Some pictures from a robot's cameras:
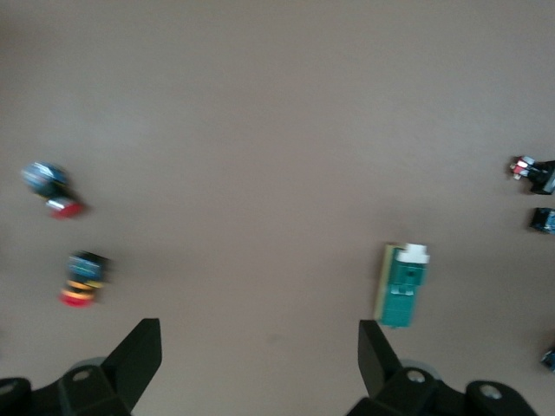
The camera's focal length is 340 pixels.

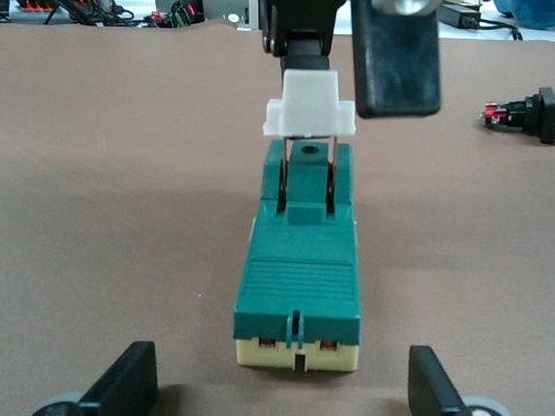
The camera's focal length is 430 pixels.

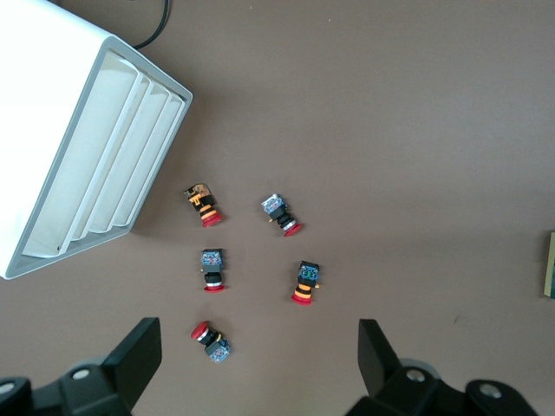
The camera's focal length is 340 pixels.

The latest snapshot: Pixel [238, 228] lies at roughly 25.0 in from the camera.
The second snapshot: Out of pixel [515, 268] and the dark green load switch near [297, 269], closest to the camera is the dark green load switch near [297, 269].
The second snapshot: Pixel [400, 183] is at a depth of 10.8 in.
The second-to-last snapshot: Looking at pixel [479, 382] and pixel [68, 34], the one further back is pixel [68, 34].
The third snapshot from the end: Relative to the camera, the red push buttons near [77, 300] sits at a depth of 19.3 in.
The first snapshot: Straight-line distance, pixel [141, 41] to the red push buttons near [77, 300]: 15.1 in.
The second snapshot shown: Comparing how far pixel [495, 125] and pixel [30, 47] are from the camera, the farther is pixel [30, 47].
